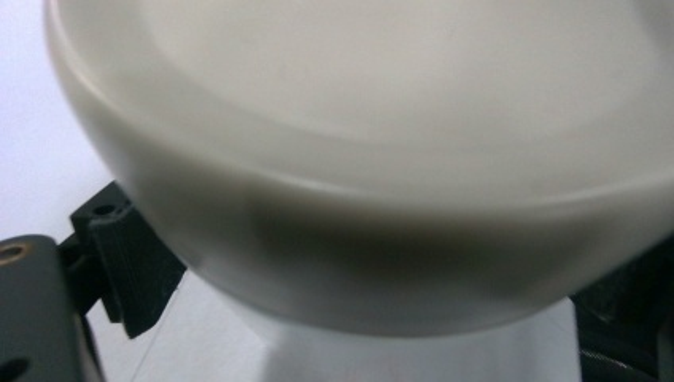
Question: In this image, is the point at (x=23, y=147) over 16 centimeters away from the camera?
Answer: yes

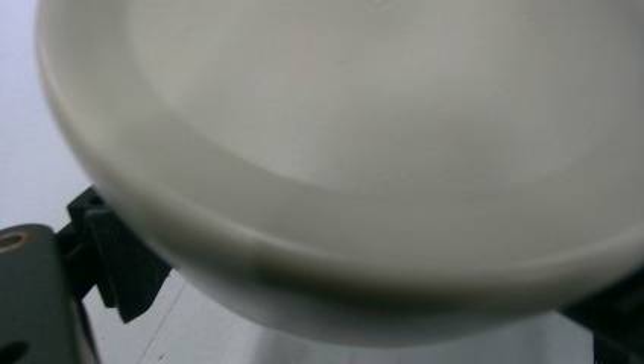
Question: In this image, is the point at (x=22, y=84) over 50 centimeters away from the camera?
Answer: no

